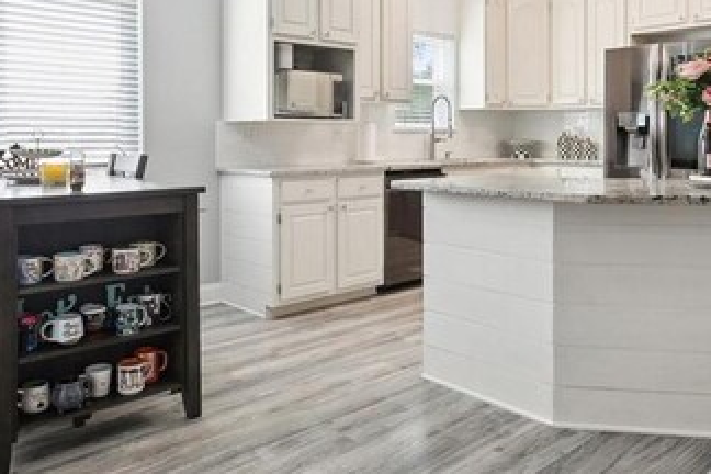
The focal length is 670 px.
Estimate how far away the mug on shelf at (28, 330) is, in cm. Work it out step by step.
Opposite edges: (29, 312), (30, 352)
Real size: about 13.9 cm
Apparent size = sqrt((30 - 29)^2 + (352 - 312)^2) = 40 px
Distance = focal length * real size / apparent size = 670 * 13.9 / 40 = 232.8 cm
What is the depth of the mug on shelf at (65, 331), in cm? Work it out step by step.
Opposite edges: (39, 328), (85, 328)
Real size: about 16.0 cm
Apparent size = 85 - 39 = 46 px
Distance = focal length * real size / apparent size = 670 * 16.0 / 46 = 233.0 cm
